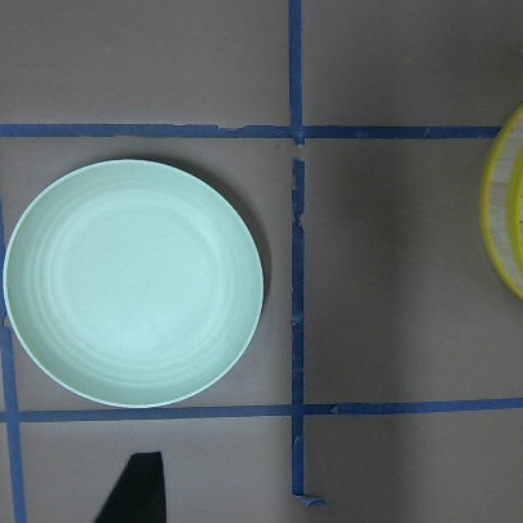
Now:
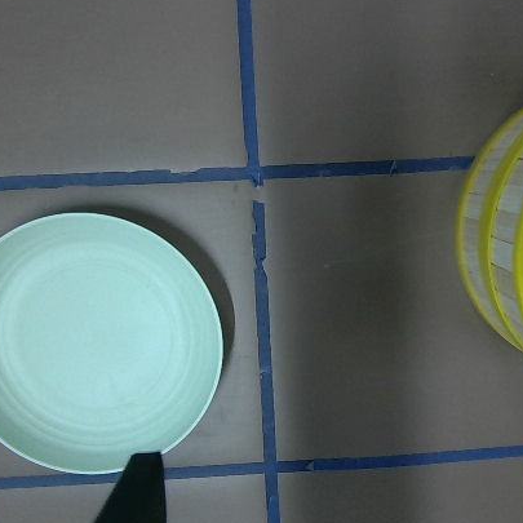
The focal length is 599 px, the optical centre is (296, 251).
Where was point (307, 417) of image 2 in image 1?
[334, 364]
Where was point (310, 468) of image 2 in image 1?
[334, 411]
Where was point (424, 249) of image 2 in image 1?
[450, 211]
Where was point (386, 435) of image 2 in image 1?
[406, 384]
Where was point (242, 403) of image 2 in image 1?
[273, 349]
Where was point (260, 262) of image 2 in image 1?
[298, 217]
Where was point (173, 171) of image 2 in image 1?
[221, 126]
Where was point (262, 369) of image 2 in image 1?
[295, 317]
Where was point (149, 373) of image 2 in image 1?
[188, 317]
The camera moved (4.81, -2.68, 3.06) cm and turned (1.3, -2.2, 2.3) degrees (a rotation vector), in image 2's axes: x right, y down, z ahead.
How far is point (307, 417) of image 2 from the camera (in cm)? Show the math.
In image 1: (334, 364)
Lens distortion: small
Without the rotation = (334, 364) rotated by (-1.3, 2.2, -2.3) degrees = (362, 376)
Parallax in x = 362 − 307 = 55 px
Pixels from centre = 362 − 296 = 66 px
Depth = (focal length × move right − pixels from centre × move ahead) ÷ parallax = (599 × 4.81 − 66 × 3.06) ÷ 55 = (2881.19 − 201.96) ÷ 55 = 2679.23 ÷ 55 = 48.7 cm
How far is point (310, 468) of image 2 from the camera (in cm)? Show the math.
In image 1: (334, 411)
Lens distortion: small
Without the rotation = (334, 411) rotated by (-1.3, 2.2, -2.3) degrees = (364, 424)
Parallax in x = 364 − 310 = 54 px
Pixels from centre = 364 − 296 = 68 px
Depth = (focal length × move right − pixels from centre × move ahead) ÷ parallax = (599 × 4.81 − 68 × 3.06) ÷ 54 = (2881.19 − 208.08) ÷ 54 = 2673.11 ÷ 54 = 49.5 cm
